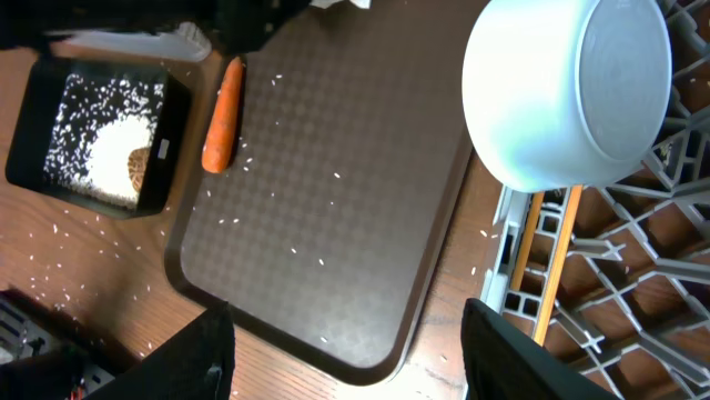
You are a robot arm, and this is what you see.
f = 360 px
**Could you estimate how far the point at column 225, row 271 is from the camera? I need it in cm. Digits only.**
39.9

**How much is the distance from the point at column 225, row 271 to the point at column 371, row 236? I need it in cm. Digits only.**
17.3

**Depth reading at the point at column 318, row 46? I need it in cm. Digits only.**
39.0

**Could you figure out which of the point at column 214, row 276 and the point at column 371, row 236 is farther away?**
point at column 214, row 276

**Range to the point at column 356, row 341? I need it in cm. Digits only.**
33.9

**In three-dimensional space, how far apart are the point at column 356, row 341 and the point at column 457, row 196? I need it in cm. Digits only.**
16.5

